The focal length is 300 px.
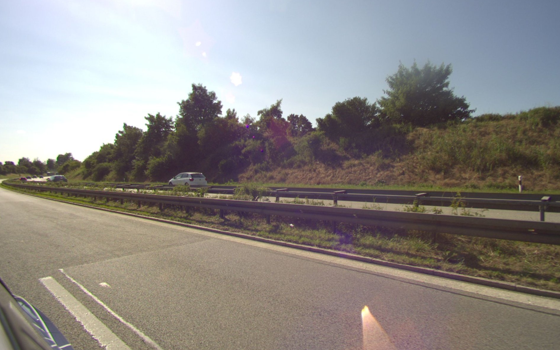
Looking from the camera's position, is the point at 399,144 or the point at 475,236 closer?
the point at 475,236

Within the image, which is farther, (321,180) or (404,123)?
(404,123)

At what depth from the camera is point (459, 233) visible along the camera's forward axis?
4.66 metres

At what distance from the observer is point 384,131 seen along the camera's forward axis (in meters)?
29.7

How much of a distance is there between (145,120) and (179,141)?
2109 centimetres

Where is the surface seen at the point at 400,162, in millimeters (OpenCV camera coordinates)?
(10268, -1003, 25388)

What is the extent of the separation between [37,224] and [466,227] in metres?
12.2

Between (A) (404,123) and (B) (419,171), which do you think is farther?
(A) (404,123)

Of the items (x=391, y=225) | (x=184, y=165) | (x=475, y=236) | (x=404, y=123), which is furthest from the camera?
(x=184, y=165)

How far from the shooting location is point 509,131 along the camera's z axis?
22.8m

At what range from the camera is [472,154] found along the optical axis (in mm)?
21998

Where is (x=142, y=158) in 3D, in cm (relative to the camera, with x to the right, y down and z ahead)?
(-2696, -319, 5762)

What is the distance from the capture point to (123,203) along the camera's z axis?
14726 mm

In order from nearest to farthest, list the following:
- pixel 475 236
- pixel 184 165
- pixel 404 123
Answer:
1. pixel 475 236
2. pixel 404 123
3. pixel 184 165

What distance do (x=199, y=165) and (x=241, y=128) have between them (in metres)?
8.37

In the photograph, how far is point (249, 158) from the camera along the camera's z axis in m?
38.3

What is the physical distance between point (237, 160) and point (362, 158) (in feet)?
56.2

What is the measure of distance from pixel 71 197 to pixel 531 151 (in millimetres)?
32014

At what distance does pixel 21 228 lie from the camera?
9.04 m

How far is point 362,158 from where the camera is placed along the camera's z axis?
28.3m

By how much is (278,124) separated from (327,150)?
11443mm

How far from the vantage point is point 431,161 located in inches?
908

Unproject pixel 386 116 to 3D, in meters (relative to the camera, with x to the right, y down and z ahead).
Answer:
(11.75, -6.29, 32.80)
